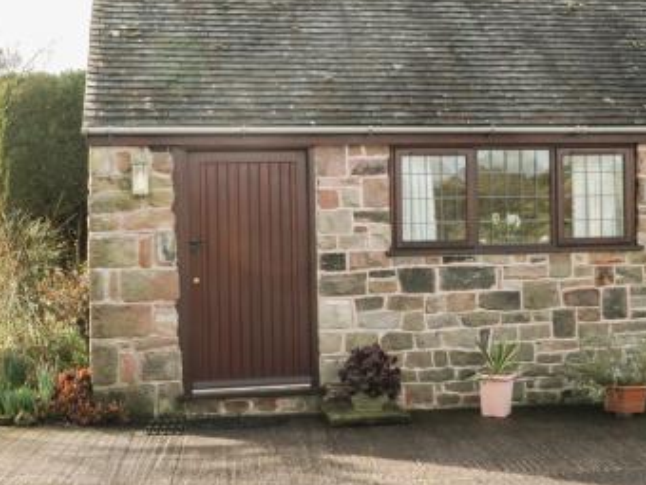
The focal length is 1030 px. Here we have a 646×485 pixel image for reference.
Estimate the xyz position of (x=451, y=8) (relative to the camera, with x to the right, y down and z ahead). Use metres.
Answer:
(1.47, -2.69, 11.65)

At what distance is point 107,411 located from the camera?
31.4 ft

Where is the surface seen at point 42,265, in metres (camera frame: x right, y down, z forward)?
(-3.13, 0.24, 11.92)

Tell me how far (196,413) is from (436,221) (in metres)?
2.88

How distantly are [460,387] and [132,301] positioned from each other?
10.6ft

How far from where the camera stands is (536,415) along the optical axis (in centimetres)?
968

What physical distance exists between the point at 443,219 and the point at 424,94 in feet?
4.24

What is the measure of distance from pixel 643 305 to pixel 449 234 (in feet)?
6.97

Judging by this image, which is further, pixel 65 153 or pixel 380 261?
pixel 65 153

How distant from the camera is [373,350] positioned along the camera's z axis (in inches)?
379

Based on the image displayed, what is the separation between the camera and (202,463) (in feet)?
26.9

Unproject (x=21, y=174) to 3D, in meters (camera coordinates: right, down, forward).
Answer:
(-3.92, -0.91, 13.80)

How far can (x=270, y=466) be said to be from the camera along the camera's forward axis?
805cm

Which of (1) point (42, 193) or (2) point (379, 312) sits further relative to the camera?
(1) point (42, 193)

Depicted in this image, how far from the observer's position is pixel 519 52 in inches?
432

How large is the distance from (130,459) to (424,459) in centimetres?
231

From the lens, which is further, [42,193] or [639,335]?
[42,193]

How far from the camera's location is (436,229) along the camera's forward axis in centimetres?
998

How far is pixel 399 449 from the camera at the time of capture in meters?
8.51

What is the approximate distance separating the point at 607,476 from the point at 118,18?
6.70 m

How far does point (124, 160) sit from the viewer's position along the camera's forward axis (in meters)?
9.56
